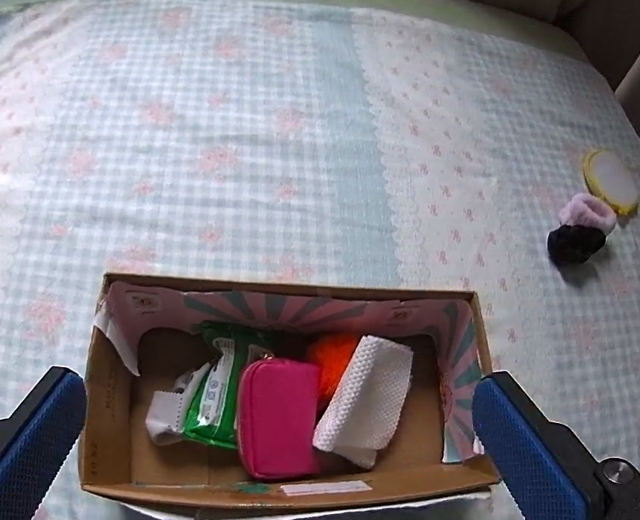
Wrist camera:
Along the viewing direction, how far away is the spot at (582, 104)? 68.5 cm.
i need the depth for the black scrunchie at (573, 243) 50.3 cm.
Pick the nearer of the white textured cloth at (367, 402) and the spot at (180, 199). The white textured cloth at (367, 402).
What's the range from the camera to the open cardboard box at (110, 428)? 32.1 cm.
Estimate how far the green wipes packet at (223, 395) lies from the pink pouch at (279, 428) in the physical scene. 5.7 cm.
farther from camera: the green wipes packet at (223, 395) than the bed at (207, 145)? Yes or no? No.
